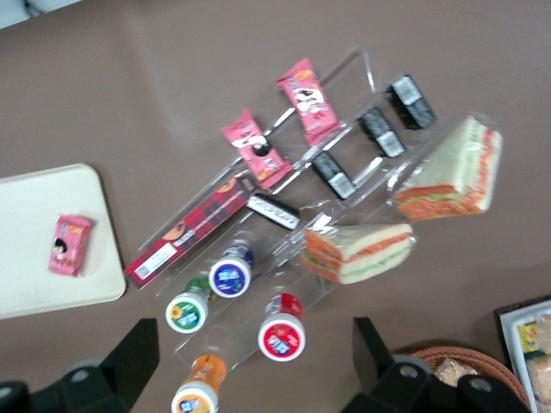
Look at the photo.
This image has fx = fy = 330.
Would the sandwich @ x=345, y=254 lead if the sandwich and the pink snack packet @ x=263, y=159 got reeled in toward the camera together?
[A] no [B] yes
-> [B]
If I tell the robot to shift its gripper rightward in the camera frame, will that help it reach the sandwich?
[A] yes [B] no
-> [A]
If I draw an arrow from the gripper to the sandwich, does it point right or left?
[A] left [B] right
-> [B]
Cropping slivers off the image's lower edge, which object is lost sooner, the sandwich or the pink snack packet @ x=263, y=159?
[A] the pink snack packet [B] the sandwich
-> [B]
Making a collage where they overlap and the real depth order is kept, which of the sandwich or the pink snack packet @ x=263, y=159 goes behind?
[A] the pink snack packet [B] the sandwich
-> [A]
